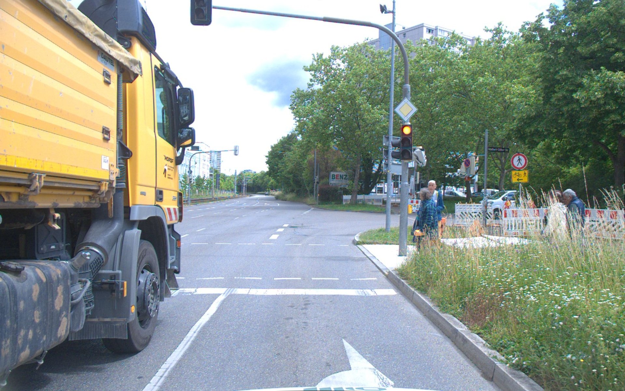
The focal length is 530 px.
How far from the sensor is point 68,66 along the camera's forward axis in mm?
3137

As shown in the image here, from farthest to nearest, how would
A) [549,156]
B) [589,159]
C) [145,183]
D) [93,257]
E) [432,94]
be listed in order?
[432,94] > [549,156] > [589,159] > [145,183] > [93,257]

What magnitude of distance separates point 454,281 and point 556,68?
15.6 metres

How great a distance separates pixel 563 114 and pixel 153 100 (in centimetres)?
1833

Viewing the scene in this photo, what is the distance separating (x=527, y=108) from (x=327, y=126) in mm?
28936

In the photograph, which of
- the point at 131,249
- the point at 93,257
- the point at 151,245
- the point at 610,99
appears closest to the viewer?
the point at 93,257

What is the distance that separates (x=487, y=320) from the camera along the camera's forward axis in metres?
5.58

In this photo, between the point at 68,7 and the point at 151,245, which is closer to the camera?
the point at 68,7

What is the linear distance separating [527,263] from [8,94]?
6236 mm

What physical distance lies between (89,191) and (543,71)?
20.0 meters

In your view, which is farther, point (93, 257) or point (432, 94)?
point (432, 94)

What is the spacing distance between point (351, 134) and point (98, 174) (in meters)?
49.8

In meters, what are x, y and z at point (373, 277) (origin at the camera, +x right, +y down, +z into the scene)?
(1.05, 1.53, 9.95)

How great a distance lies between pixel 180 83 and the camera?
19.9 feet

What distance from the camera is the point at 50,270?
3873 millimetres

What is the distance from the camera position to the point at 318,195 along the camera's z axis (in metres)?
56.1

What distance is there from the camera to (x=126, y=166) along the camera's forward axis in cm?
469

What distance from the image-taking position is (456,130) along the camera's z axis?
42.3 m

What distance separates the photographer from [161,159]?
536 centimetres

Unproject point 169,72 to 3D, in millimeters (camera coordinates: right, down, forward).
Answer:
(-1552, -1196, 5508)

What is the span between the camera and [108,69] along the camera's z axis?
3840mm

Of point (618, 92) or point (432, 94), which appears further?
point (432, 94)

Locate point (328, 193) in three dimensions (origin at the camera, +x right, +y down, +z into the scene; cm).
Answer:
(120, 6, 5826)
